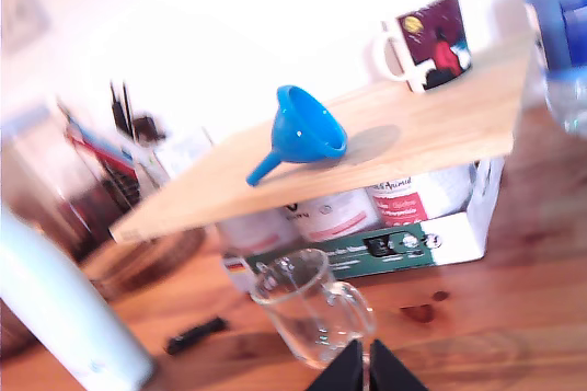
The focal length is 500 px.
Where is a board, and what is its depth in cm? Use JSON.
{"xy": [438, 122], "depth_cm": 43.7}
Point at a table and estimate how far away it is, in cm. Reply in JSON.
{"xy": [568, 292], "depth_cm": 40.0}
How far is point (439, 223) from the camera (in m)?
0.474
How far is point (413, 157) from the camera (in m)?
0.398
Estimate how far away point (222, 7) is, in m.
0.814
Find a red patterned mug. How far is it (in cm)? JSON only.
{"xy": [426, 39], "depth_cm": 49.5}
